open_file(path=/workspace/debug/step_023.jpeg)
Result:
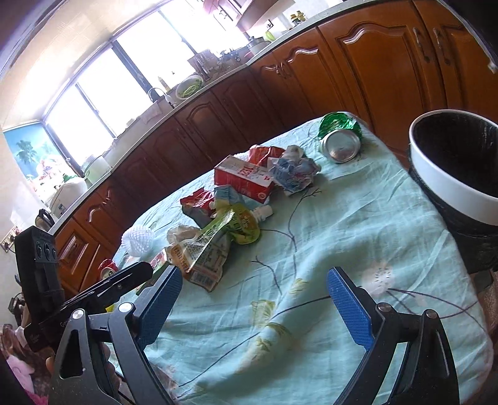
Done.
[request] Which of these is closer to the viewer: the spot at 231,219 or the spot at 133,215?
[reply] spot at 231,219
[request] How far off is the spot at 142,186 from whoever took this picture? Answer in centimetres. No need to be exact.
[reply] 136
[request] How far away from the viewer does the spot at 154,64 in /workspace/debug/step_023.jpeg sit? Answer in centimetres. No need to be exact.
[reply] 138
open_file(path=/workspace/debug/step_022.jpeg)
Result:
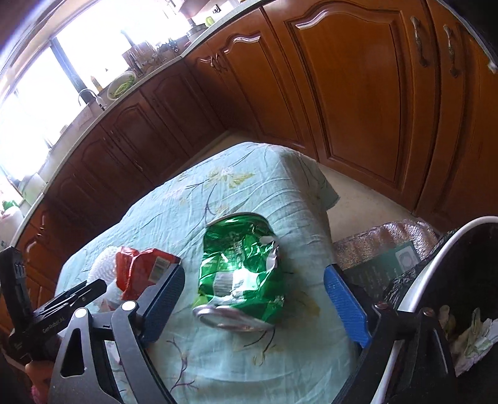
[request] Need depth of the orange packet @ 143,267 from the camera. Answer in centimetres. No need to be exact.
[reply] 16
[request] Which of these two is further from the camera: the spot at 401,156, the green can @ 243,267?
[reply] spot at 401,156
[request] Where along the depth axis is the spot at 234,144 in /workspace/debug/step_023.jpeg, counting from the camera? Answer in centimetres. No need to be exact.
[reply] 146
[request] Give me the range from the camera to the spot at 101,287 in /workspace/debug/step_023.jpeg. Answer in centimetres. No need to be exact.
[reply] 15
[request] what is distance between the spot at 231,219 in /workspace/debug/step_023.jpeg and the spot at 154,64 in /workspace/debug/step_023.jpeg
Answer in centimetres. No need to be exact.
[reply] 223
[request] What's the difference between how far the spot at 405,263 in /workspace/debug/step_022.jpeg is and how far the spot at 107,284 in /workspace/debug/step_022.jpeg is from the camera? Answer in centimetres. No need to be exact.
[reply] 9
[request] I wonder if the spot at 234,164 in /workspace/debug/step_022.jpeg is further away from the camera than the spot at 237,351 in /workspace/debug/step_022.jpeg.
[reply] Yes.
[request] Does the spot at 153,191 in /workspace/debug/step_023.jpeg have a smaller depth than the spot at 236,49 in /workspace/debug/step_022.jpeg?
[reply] No.
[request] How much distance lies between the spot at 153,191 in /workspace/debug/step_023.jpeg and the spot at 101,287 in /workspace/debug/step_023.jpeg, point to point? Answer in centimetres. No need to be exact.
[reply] 144
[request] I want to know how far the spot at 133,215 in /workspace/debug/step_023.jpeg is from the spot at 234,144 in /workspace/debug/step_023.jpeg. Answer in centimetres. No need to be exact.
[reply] 97
